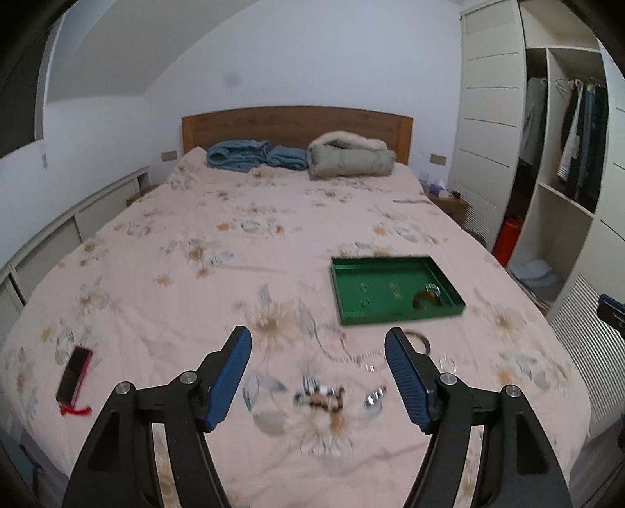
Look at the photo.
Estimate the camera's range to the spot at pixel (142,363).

13 inches

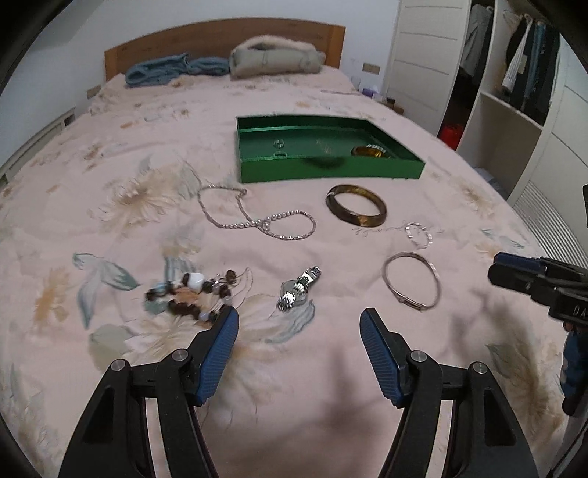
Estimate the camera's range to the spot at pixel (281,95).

27 inches

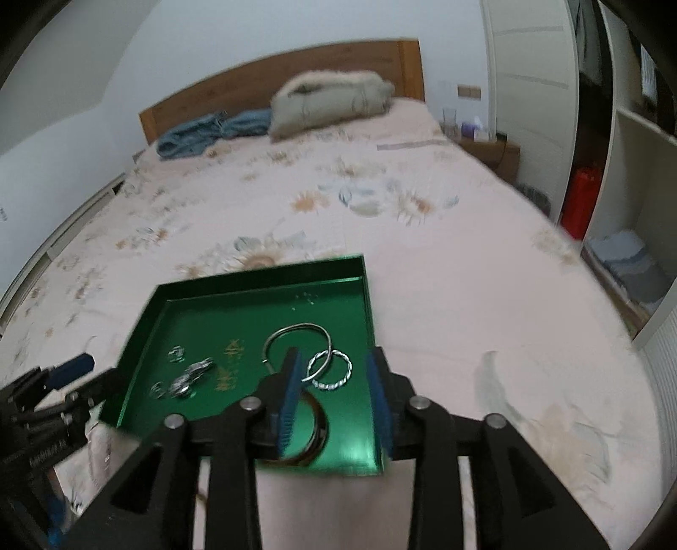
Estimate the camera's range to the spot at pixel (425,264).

12 inches

